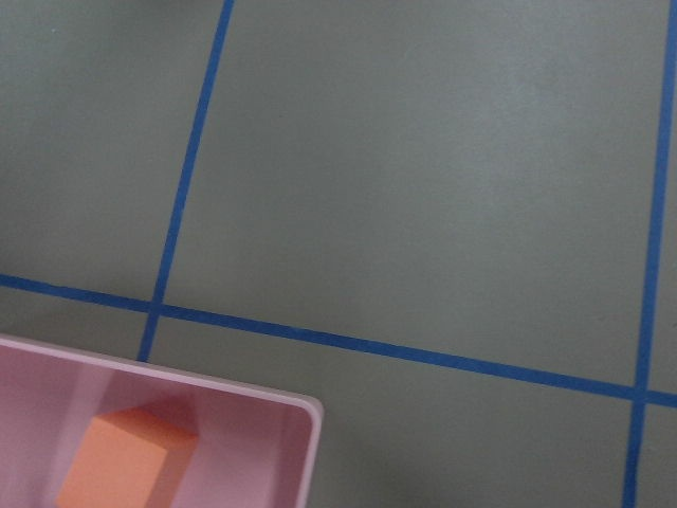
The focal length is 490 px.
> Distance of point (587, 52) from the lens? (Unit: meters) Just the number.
0.424
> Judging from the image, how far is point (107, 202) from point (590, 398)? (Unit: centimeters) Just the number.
43.5
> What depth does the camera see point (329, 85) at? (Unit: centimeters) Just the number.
44.0
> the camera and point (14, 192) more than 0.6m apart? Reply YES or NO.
NO
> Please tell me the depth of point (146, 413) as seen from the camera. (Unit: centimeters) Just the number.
39.2
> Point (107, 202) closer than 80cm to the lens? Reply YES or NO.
YES
